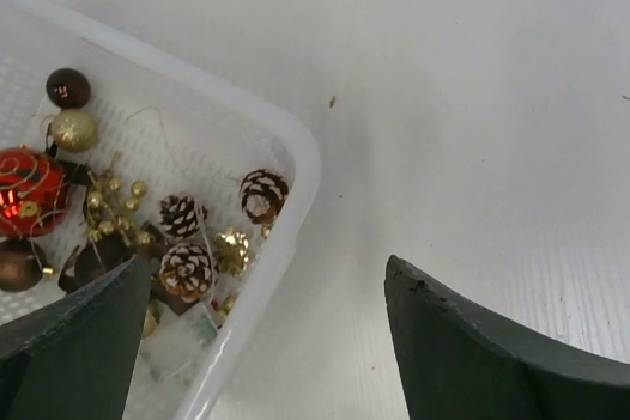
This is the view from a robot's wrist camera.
To approach the gold glitter ball located at (232, 245) from the side away from the red bauble located at (19, 186), do I come in from the left or right, in the camera view?
Right
Seen from the camera, which direction should I sweep my arm to get from the red bauble located at (19, 186) over to the gold glitter ball located at (232, 245): right or left?
Right
